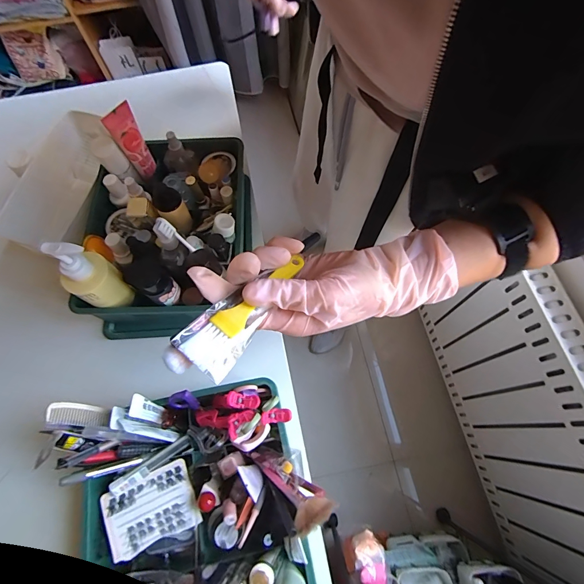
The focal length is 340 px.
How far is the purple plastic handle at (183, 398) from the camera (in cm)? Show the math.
Opposite edges: (167, 402), (199, 403)
True size ≈ 3.9 cm
Apparent size = √((199 - 167)² + (403 - 402)²) = 32 px
Depth = focal length × true size / apparent size = 340 × 3.9 / 32 = 41.4 cm
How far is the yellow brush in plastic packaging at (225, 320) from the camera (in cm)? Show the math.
Opposite edges: (298, 254), (206, 376)
True size ≈ 11.0 cm
Apparent size = √((298 - 206)² + (376 - 254)²) = 153 px
Depth = focal length × true size / apparent size = 340 × 11.0 / 153 = 24.4 cm
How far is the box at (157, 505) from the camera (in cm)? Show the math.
Opposite edges: (105, 532), (194, 490)
True size ≈ 11.1 cm
Apparent size = √((194 - 105)² + (532 - 490)²) = 98 px
Depth = focal length × true size / apparent size = 340 × 11.1 / 98 = 38.5 cm
